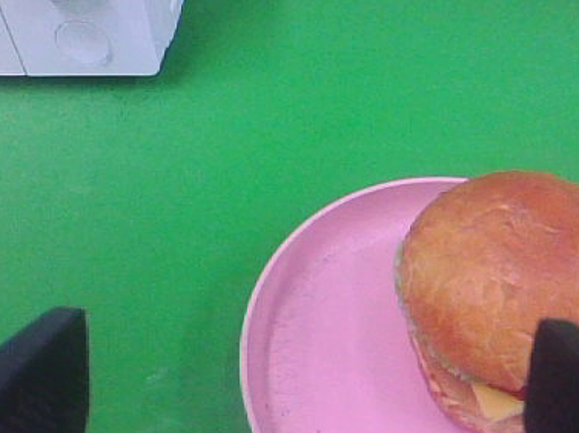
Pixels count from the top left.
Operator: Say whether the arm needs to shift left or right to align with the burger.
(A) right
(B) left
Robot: A
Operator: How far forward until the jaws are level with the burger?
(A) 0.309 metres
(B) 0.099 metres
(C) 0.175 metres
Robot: C
